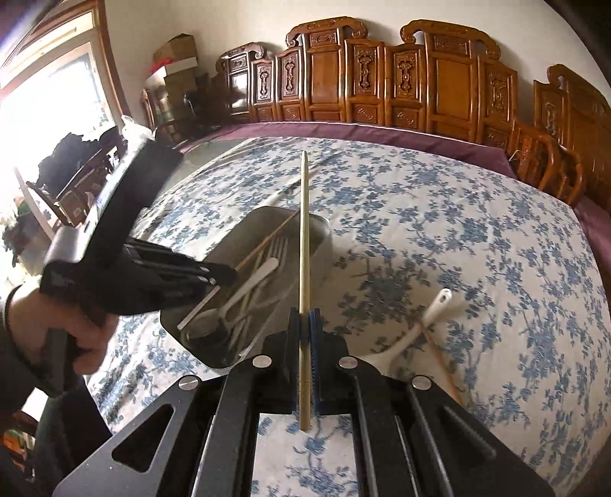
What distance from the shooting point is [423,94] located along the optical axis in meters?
0.836

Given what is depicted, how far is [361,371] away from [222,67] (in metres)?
2.082

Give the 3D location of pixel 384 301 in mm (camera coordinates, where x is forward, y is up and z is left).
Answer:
(251, -48, -90)

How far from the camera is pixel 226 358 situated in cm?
22.6

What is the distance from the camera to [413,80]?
0.822 metres

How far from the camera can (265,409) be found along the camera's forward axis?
66mm

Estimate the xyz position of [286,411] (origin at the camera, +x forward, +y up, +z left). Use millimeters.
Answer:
(67, -52, 6)

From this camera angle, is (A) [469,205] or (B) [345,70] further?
(B) [345,70]

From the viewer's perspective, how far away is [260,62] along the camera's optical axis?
1.174 metres

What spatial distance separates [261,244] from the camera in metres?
0.337

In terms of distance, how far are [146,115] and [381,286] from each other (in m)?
2.215

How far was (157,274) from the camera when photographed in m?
0.120

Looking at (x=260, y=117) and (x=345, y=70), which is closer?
(x=345, y=70)

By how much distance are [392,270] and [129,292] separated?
0.271 metres

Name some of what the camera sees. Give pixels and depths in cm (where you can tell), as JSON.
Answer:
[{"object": "pale chopstick", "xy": [304, 229], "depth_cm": 15.7}, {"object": "tray", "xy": [325, 233]}]

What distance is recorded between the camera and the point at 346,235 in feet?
1.091

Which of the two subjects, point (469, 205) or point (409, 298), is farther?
point (469, 205)

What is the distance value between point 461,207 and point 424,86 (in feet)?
3.073
